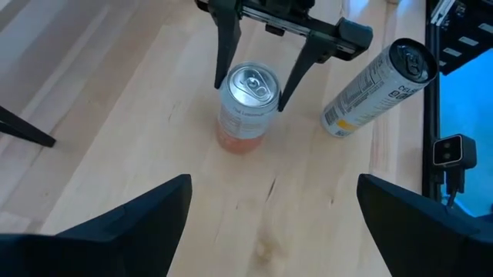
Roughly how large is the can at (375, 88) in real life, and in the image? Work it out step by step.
Physical span ≈ 15.6 cm
Edges: (325, 127), (427, 50)
Apparent span = √((427 − 325)² + (127 − 50)²) = 128 px
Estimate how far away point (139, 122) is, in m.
0.334
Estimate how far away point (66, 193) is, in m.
0.290
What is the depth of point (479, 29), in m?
0.603
